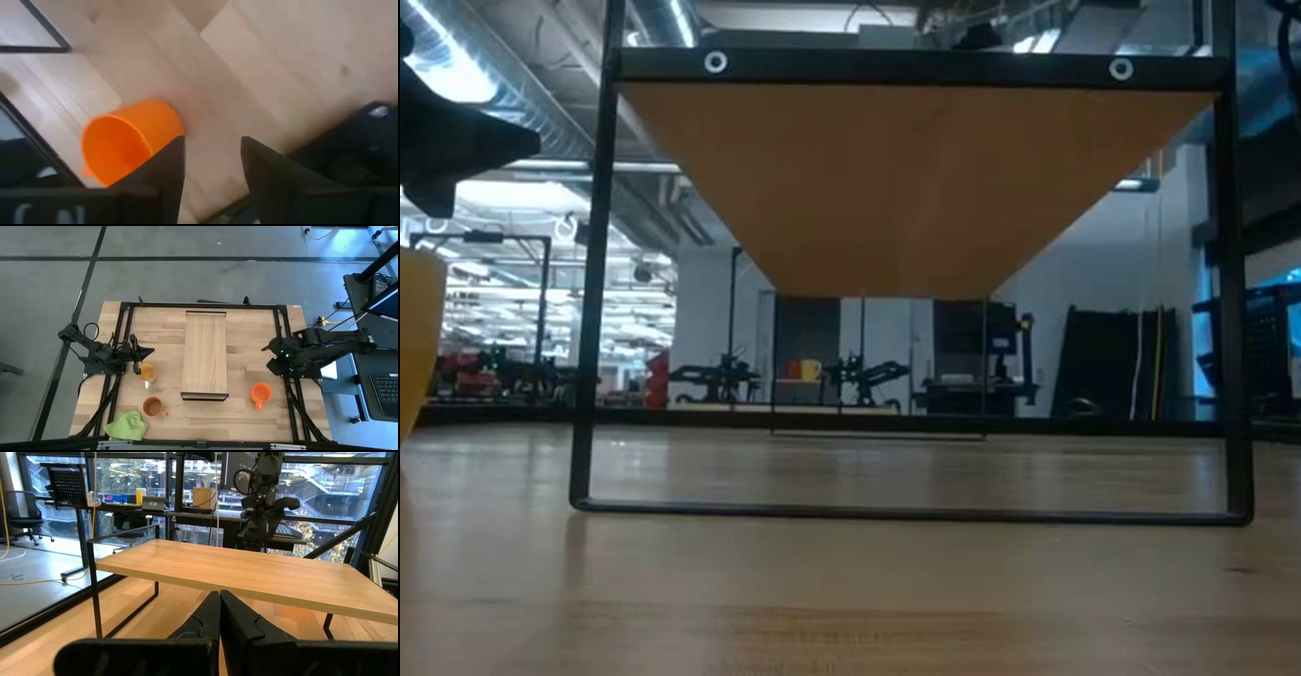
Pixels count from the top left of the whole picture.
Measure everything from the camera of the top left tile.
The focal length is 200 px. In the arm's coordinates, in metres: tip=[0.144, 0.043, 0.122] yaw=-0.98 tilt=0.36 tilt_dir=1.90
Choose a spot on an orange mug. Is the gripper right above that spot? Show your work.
Orange mug: at (127, 146)
Spot straight below the gripper: (247, 98)
Gap right in the picture ≈ -0.147 m
Gap up in the picture ≈ -0.069 m
Picture right, in the arm's axes = (cos(yaw), sin(yaw)) = (cos(-0.98), sin(-0.98)) = (0.557, -0.830)
Picture up, in the arm's axes = (-sin(yaw), cos(yaw)) = (0.830, 0.557)
Move = gap right × picture right + gap up × picture up = -0.147 × (0.557, -0.830) + (-0.069) × (0.830, 0.557) = (-0.139, 0.084) m
Goal = tip + move = (0.144, 0.043) + (-0.139, 0.084) = (0.005, 0.127) m
Distance to move = √((-0.139)² + 0.084²) = 0.162 m
Lined up (within 0.02 m)? 0.162 ≥ 0.02, so no
